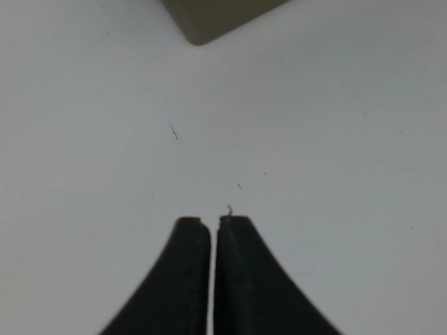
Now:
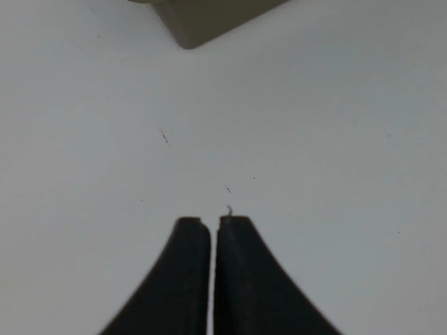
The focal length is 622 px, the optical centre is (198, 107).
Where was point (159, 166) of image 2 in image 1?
[170, 162]
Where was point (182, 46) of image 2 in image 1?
[192, 42]
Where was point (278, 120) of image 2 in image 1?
[289, 115]
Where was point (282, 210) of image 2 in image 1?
[293, 205]
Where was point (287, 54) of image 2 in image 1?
[297, 49]
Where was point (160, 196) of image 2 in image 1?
[171, 191]
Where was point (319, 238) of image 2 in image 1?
[331, 233]
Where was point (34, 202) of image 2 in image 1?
[46, 197]
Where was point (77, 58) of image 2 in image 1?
[88, 55]
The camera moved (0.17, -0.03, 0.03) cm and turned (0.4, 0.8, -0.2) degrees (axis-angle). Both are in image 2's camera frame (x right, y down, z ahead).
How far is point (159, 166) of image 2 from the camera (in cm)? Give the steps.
Match in image 1: (170, 162)
Lens distortion: small
Corrected for the turn = (170, 162) rotated by (-0.4, -0.8, 0.2) degrees = (161, 166)
Disparity in x = 161 − 159 = 2 px, too small to triangulate
Depth by eye ≈ 44.2 cm
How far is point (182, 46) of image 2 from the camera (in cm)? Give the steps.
Match in image 1: (192, 42)
Lens distortion: small
Corrected for the turn = (192, 42) rotated by (-0.4, -0.8, 0.2) degrees = (184, 46)
Disparity in x = 184 − 182 = 2 px, too small to triangulate
Depth by eye ≈ 50.8 cm
